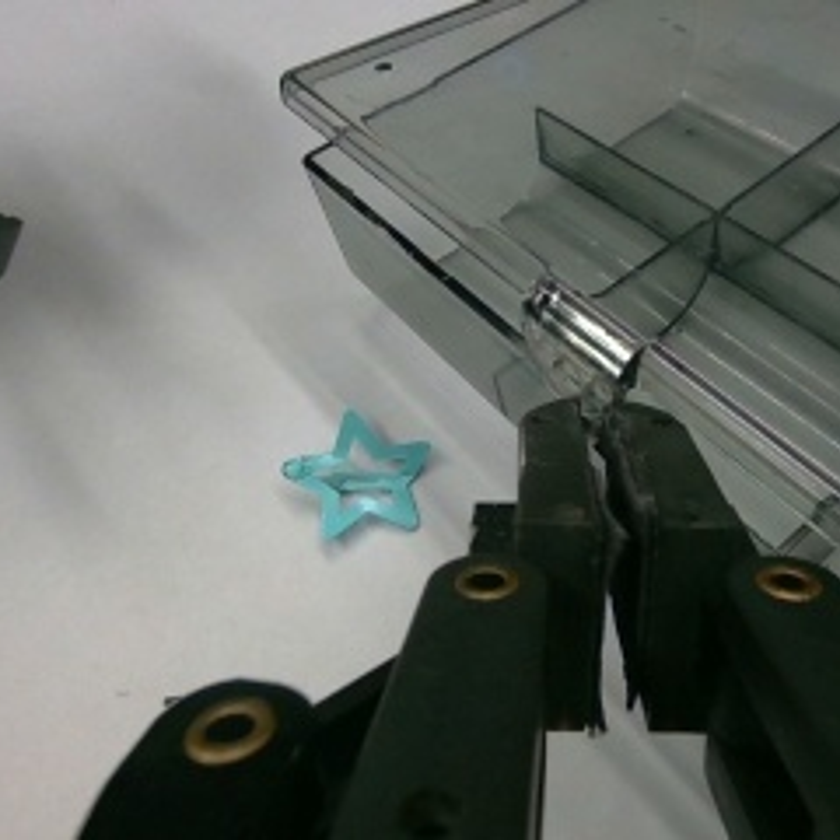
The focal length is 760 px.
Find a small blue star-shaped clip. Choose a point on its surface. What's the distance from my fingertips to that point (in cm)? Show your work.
Where the fingertips would meet: at (590, 463), depth ≈ 11.2 cm
Small blue star-shaped clip: at (365, 491), depth ≈ 15.9 cm
Forward = object depth − fingertip depth = 15.9 − 11.2 = 4.7 cm
Right of the fingertips ≈ -4.3 cm
Down from the fingertips ≈ 0.9 cm
Straight-line distance = √(forward² + right² + down²) = √(4.7² + (-4.3)² + 0.9²) = 6.4 cm
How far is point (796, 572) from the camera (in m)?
0.068
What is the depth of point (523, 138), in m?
0.195
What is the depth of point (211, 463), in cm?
17.1
